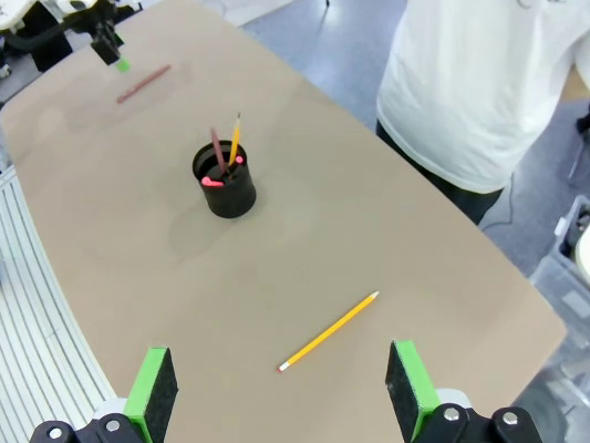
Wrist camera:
What distance is the surface at x=462, y=350 from the camera at?
1: 137.9 cm
2: 84.7 cm
3: 52.1 cm
4: 224.3 cm
3
What distance is the surface at x=467, y=183 from the camera at?
1: 112.4 cm
2: 166.2 cm
3: 245.8 cm
4: 76.0 cm
4
What distance is the surface at x=423, y=60 from the camera at?
1: 279.1 cm
2: 63.5 cm
3: 133.2 cm
2
What distance is the surface at x=550, y=352 from the camera at?
1: 36.1 cm
2: 50.6 cm
3: 25.8 cm
2
What distance is the surface at x=316, y=76 from the camera at?
1: 439.3 cm
2: 206.4 cm
3: 640.9 cm
4: 301.1 cm
2
What distance is the surface at x=330, y=363 from the camera at?
1: 52.7 cm
2: 85.4 cm
1
What is the Euclidean distance between the surface at x=423, y=60 and the surface at x=362, y=359?
1: 30.0 cm
2: 49.8 cm
3: 82.8 cm
2
Please estimate how far the surface at x=330, y=363 lies from the surface at x=550, y=352.
1: 65.1 cm
2: 122.4 cm
3: 34.7 cm
3
